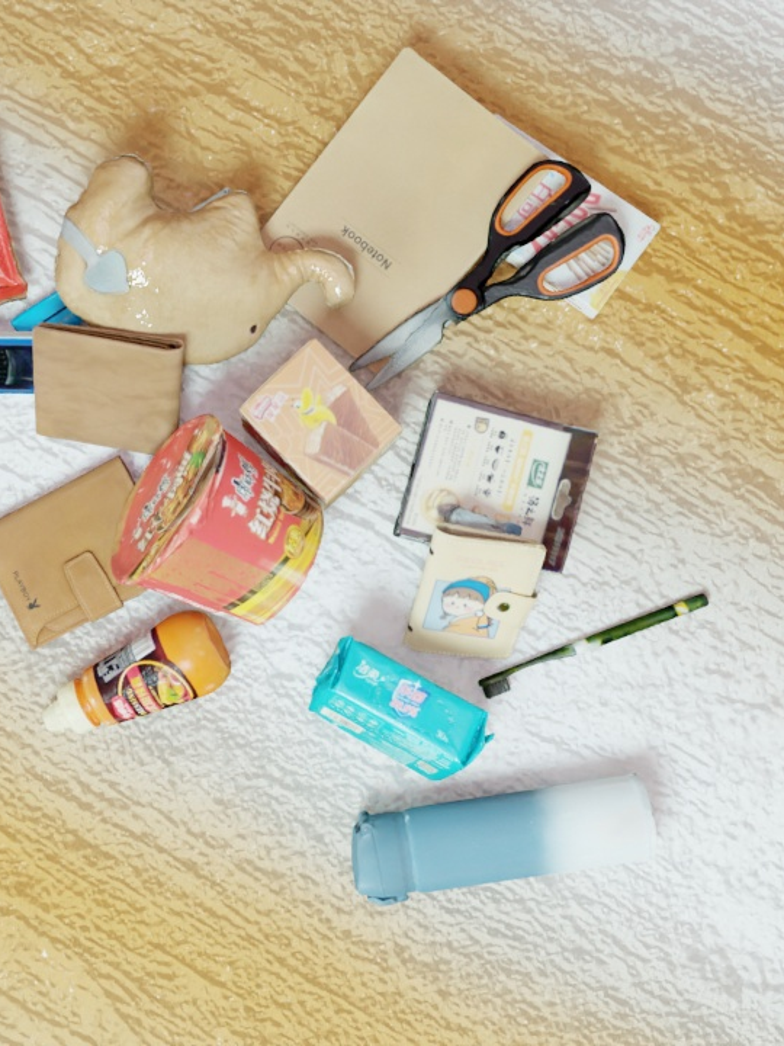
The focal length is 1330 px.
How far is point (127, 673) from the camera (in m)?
0.976
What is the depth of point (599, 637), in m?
1.011
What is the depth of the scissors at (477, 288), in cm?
101.5
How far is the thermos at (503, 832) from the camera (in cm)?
98.5
